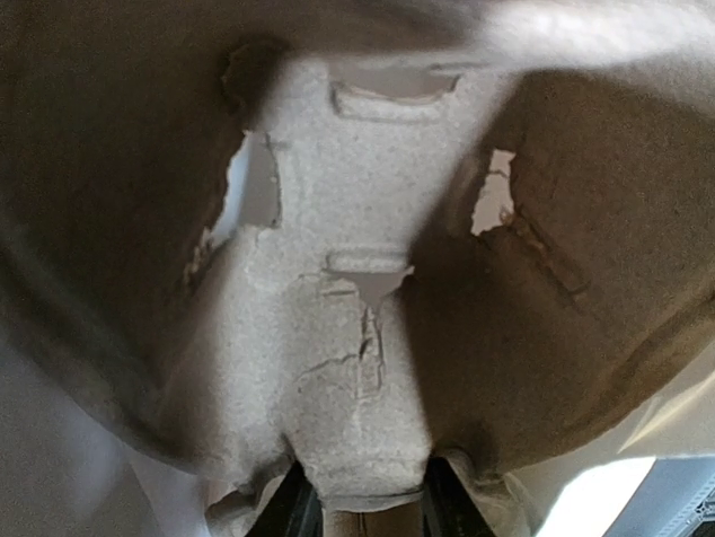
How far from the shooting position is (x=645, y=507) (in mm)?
345

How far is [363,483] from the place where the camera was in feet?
0.246

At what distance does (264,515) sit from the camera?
0.063 m

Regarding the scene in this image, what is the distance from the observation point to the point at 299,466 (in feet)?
0.263

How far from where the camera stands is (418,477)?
75mm

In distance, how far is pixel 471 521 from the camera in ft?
0.195

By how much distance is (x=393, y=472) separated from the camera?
0.245ft

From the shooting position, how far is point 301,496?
2.82 inches

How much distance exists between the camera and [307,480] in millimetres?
78
